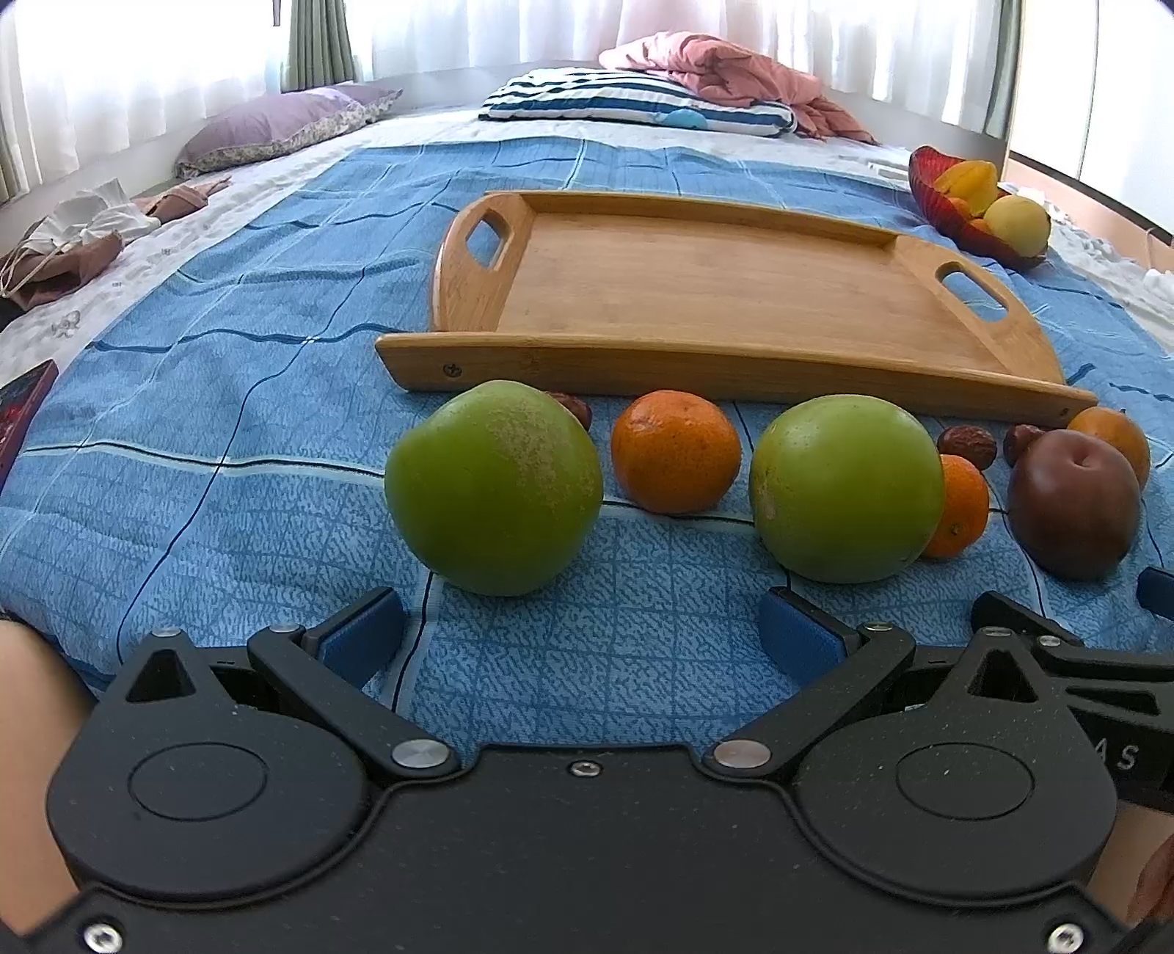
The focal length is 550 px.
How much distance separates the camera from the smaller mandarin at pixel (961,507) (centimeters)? 14.5
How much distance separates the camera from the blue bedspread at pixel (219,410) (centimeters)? 20.9
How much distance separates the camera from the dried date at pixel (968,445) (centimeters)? 18.5
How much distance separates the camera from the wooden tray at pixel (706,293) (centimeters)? 29.3
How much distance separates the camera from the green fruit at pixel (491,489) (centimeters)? 12.3
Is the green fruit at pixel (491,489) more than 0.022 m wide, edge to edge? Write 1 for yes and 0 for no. 1
